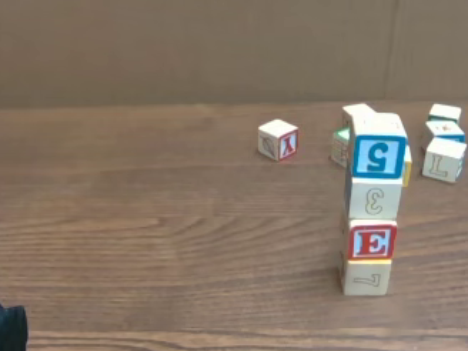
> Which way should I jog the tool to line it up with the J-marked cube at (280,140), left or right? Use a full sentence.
Measured against the claw, the J-marked cube at (280,140) lies right.
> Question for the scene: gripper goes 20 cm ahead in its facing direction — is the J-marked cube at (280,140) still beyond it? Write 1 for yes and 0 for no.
1
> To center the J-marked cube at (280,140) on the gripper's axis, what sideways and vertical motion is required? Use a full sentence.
The sideways and vertical offset from the gripper's axis to the J-marked cube at (280,140) is 4.1 cm to the right and 11.2 cm down.
